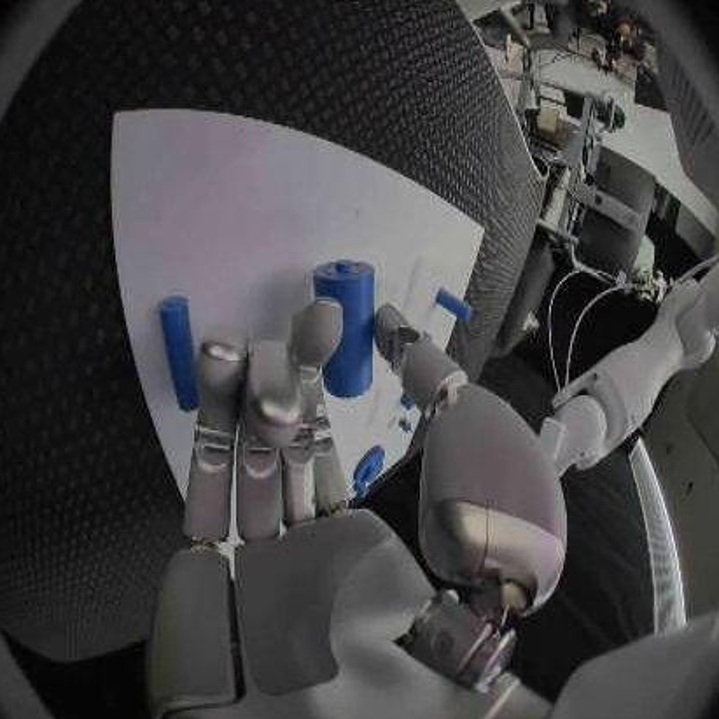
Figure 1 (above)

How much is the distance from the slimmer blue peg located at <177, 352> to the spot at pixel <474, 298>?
Approx. 410 millimeters.
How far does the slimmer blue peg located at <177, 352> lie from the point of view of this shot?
Approx. 92 millimeters.
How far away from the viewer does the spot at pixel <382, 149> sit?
Approx. 142 millimeters.
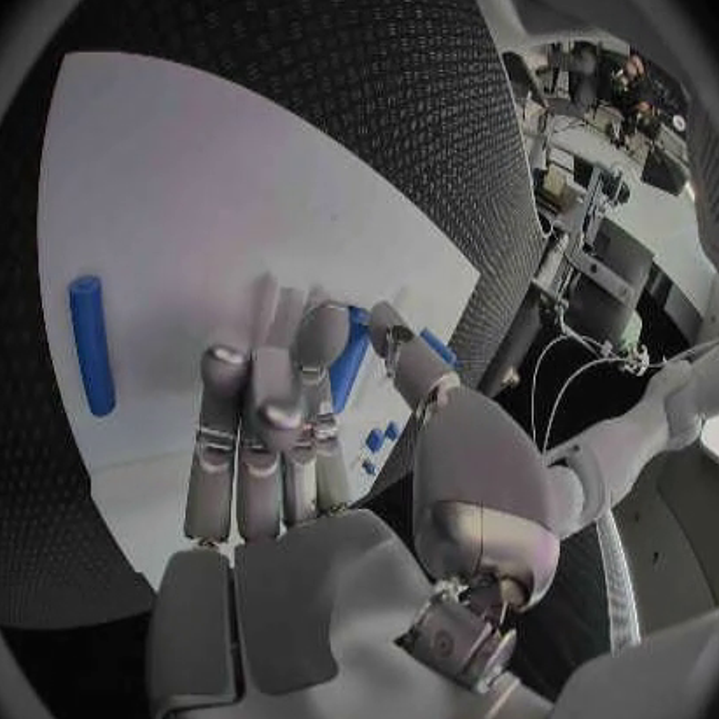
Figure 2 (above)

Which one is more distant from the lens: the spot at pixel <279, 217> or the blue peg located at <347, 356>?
The blue peg located at <347, 356>.
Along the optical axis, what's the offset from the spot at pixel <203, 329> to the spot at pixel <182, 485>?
Approx. 32 millimeters.
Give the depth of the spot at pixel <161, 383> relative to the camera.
Approx. 98 millimeters.
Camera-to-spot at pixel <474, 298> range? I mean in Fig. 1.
Approx. 374 millimeters.
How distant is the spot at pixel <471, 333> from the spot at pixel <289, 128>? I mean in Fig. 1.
Approx. 434 millimeters.
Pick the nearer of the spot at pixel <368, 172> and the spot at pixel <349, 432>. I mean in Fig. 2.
The spot at pixel <368, 172>.
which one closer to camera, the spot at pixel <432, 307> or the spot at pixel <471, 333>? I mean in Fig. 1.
The spot at pixel <432, 307>.
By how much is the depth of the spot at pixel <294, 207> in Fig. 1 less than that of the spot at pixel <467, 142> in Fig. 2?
39 millimeters.
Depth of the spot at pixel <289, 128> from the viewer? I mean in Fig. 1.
Approx. 98 millimeters.
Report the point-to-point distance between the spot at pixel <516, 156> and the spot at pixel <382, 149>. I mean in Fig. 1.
Approx. 311 millimeters.
